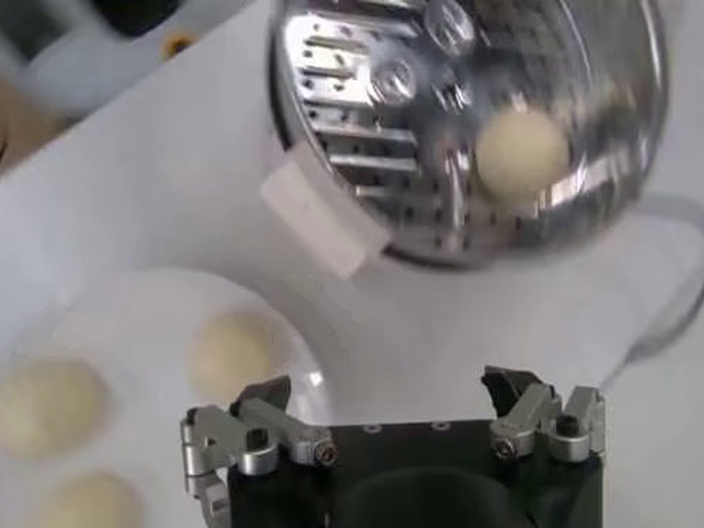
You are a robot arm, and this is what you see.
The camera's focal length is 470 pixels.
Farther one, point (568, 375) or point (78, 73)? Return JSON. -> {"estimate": "point (78, 73)"}
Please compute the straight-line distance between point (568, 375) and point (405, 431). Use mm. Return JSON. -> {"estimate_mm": 486}
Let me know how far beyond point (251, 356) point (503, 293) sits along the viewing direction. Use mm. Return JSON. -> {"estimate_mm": 88}
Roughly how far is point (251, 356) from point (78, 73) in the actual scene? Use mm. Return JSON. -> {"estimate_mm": 758}
